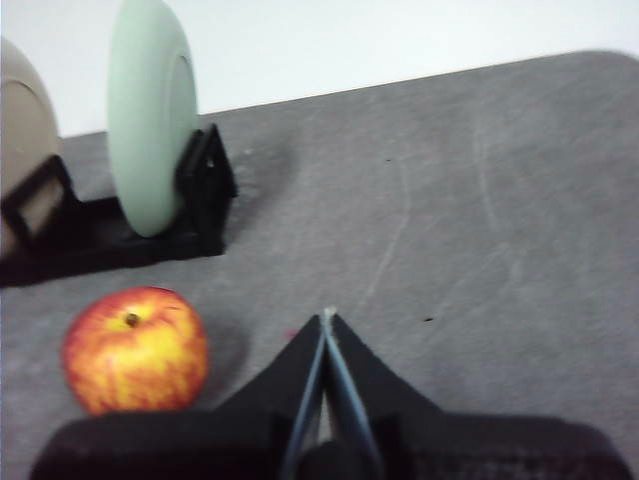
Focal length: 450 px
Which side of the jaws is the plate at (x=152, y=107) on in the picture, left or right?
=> left
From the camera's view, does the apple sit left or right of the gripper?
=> left
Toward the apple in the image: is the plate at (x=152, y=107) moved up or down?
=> down
